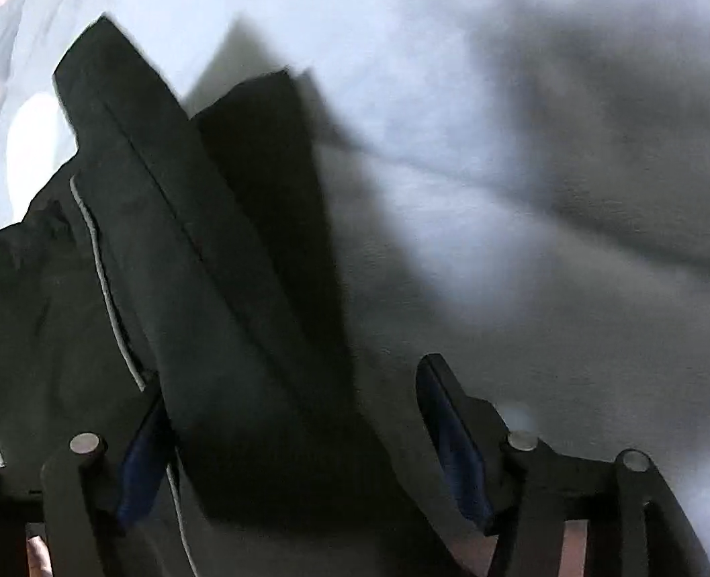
Of the point at column 316, row 572 and the point at column 514, row 276, the one sitting further away is the point at column 514, row 276.
From the viewpoint of this photo, the point at column 164, row 113 is 11.0 centimetres away.
The point at column 530, row 64 and the point at column 245, row 123 differ in depth, and the closer of them is the point at column 530, row 64.
The range from the camera to the point at column 501, row 72 is 10.9 centimetres.
